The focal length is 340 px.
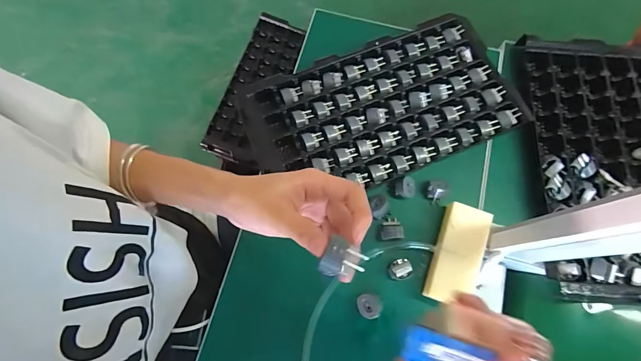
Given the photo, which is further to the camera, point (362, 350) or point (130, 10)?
point (130, 10)

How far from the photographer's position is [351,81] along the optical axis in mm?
485

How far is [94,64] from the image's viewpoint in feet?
5.001

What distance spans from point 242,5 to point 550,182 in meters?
1.542

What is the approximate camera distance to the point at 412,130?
18.43 inches

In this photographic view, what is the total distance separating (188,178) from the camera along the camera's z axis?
11.64 inches

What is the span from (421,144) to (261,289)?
11.07 inches

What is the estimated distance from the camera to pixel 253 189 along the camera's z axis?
0.885ft

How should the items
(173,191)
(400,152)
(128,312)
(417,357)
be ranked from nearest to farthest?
(417,357)
(128,312)
(173,191)
(400,152)

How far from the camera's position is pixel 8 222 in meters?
0.194

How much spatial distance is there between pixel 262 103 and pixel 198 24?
1.289m

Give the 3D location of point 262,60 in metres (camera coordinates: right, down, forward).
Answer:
(-0.143, -0.295, 0.835)

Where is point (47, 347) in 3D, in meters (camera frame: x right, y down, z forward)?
(-0.166, 0.102, 0.204)

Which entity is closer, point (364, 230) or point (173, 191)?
point (364, 230)

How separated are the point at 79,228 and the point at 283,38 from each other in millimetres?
733

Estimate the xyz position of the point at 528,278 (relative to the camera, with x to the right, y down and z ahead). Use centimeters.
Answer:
(28.7, 13.5, 47.6)

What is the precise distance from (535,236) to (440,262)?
10.7 cm

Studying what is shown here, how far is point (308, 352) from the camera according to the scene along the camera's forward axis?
398 millimetres

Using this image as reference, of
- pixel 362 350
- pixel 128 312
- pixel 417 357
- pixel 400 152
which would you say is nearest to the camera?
pixel 417 357

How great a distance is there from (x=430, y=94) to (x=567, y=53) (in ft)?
0.722

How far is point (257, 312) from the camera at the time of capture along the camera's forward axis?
0.420m

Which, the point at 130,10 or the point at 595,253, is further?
the point at 130,10

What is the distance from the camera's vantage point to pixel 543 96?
0.487 m
